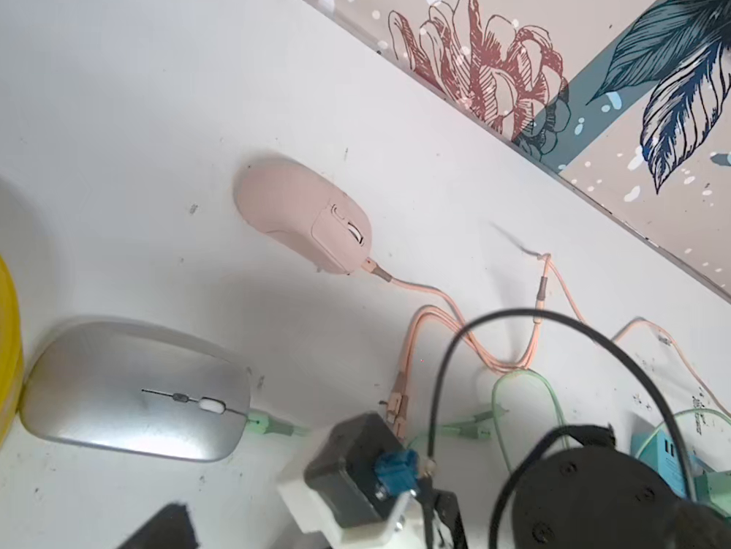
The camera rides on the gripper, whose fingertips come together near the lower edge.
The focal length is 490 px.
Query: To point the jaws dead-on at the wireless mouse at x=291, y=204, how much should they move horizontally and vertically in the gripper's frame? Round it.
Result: left: 10 cm, down: 5 cm
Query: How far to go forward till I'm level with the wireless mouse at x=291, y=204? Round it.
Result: 27 cm
